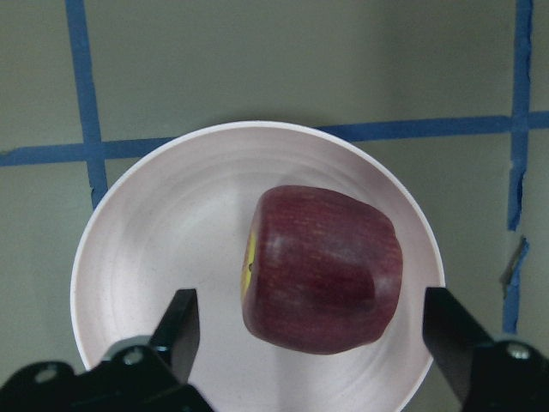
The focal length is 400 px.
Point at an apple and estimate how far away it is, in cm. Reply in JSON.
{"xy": [322, 268], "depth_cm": 15.5}
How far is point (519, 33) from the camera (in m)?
0.22
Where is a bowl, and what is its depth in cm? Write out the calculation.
Position in the image: (166, 232)
Edges: (74, 266), (442, 266)
Apparent size = 442 − 74 = 368 px
Real size ≈ 18.8 cm
Depth = focal length × real size / apparent size = 400 × 18.8 / 368 = 20.4 cm
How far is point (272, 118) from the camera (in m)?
0.22
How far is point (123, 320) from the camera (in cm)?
22.9
